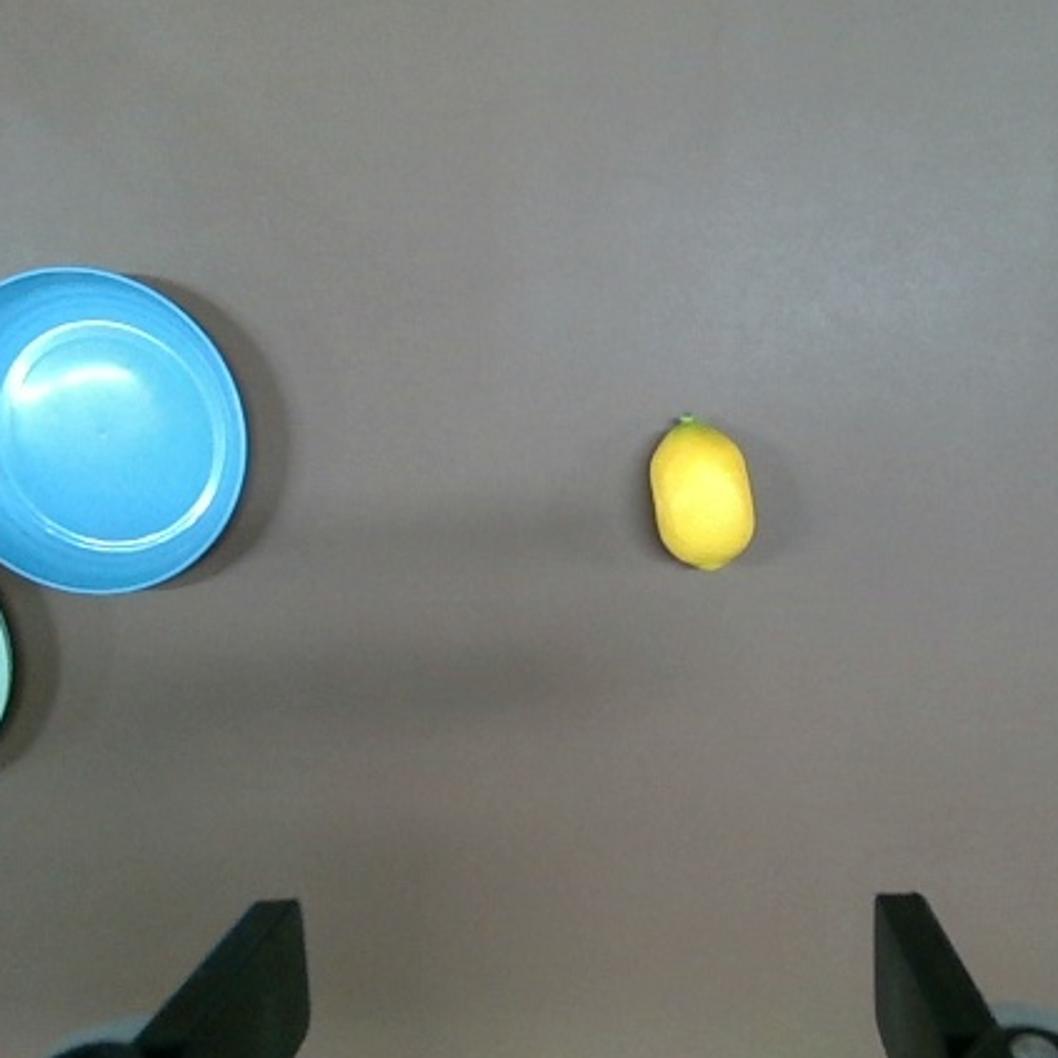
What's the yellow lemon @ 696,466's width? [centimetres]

About 5.7 cm

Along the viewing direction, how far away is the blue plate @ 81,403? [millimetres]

About 599 mm

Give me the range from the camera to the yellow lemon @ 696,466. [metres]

About 0.559 m

